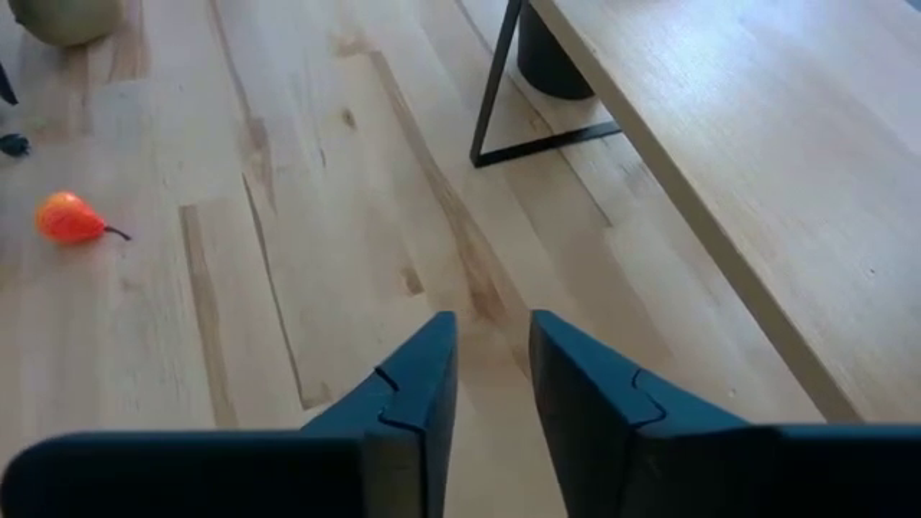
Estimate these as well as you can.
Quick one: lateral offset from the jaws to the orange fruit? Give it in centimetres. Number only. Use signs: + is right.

-23.7

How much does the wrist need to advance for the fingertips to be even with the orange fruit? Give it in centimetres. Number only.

16.4

